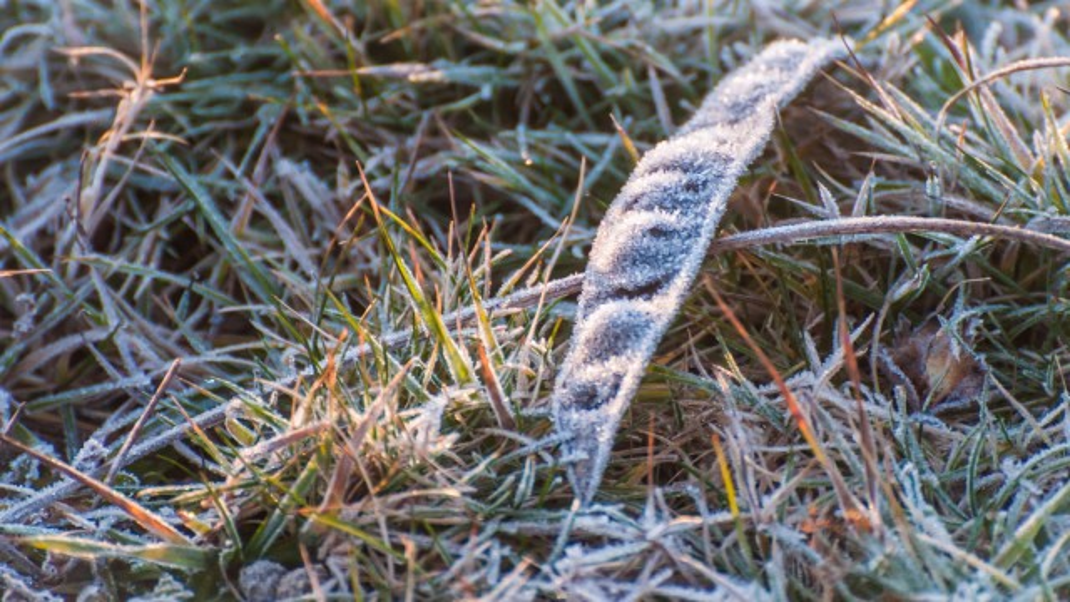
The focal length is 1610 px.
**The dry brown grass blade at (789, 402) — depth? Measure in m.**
0.264 meters.

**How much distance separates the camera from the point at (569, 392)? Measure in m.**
About 0.291 meters from the camera.

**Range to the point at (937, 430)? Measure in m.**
Maybe 0.302 meters.

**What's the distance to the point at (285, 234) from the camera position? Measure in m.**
The camera is 0.371 meters from the point at (285, 234).

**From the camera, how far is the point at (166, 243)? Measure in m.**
Close to 0.386 meters.

